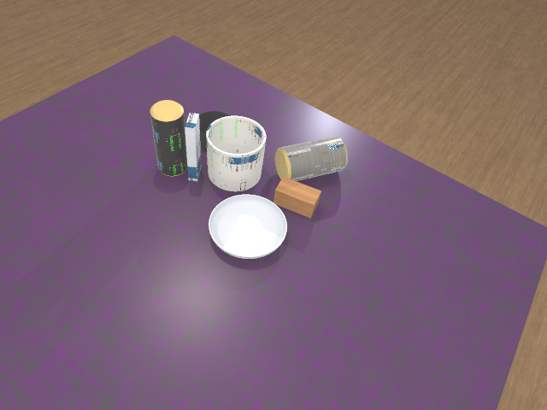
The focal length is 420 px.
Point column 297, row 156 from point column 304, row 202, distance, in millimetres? 85 millimeters.
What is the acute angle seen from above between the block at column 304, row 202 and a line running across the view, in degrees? 23 degrees.
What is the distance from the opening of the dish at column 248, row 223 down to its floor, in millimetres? 17 millimeters.
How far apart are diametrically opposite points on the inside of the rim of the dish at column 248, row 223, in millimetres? 124 millimeters.
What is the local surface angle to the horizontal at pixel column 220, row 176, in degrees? 89 degrees.
